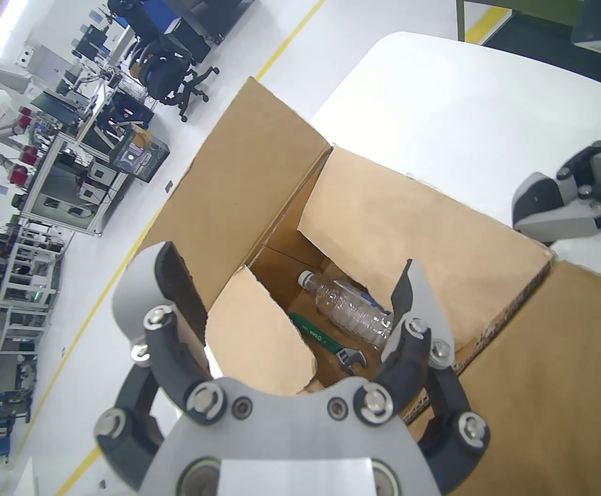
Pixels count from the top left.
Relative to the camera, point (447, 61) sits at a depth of 15.4 inches.
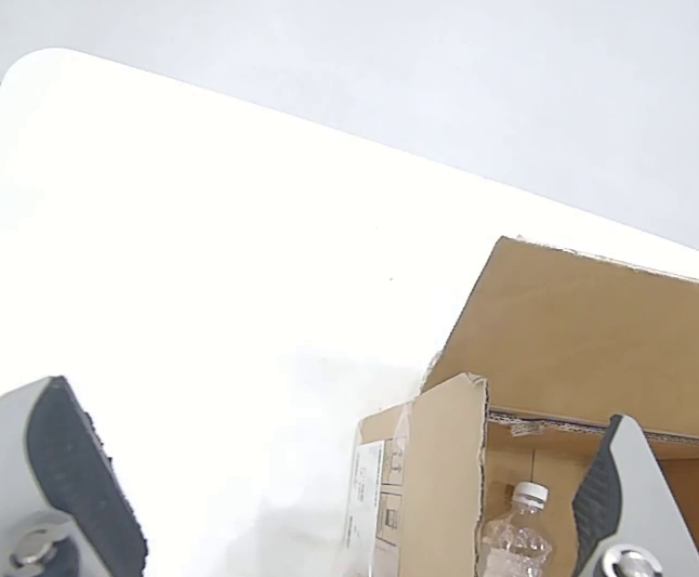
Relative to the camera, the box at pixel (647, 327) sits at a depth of 11.5 inches.
